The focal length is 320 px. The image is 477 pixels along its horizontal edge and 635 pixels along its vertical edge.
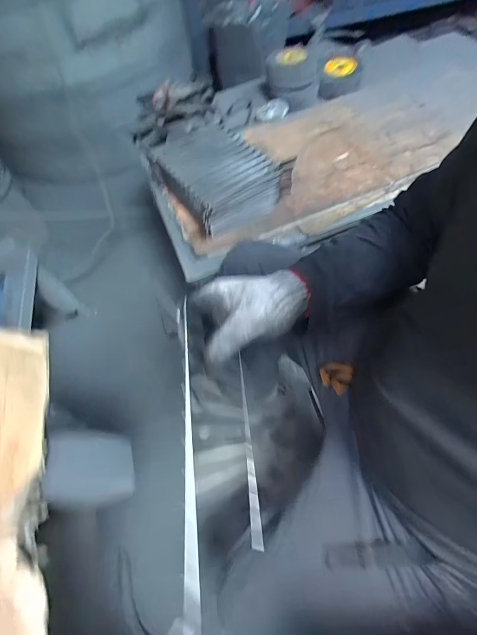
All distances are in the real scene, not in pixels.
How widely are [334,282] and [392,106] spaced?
0.83m

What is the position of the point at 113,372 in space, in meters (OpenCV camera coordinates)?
(-0.426, 0.188, 1.094)

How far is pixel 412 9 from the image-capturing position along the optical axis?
190.0cm

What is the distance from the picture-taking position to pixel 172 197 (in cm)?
76.8

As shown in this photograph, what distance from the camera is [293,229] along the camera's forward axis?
70.2cm

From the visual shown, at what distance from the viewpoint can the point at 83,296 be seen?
1.12 m

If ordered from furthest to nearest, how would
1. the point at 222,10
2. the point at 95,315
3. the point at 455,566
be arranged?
the point at 222,10, the point at 95,315, the point at 455,566

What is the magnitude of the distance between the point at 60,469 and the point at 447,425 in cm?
33.7

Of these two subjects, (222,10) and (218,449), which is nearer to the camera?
(218,449)

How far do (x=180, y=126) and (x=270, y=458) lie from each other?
0.94 m

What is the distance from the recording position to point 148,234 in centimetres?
112.8

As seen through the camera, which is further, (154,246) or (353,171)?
(154,246)

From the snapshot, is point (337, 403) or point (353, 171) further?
point (353, 171)

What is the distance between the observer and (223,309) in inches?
12.65

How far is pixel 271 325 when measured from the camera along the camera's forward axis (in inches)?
12.77

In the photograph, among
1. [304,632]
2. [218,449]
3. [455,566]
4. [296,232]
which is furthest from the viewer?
[218,449]

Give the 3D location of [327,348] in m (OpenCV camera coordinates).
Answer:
(0.150, 0.052, 0.528)

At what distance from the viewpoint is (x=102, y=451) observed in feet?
1.11

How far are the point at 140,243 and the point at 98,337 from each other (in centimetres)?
36.3

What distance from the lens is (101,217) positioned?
1.04 meters

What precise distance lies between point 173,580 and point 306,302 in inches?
30.88

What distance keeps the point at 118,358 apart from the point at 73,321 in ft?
0.66

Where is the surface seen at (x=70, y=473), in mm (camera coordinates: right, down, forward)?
(-155, 144, 299)
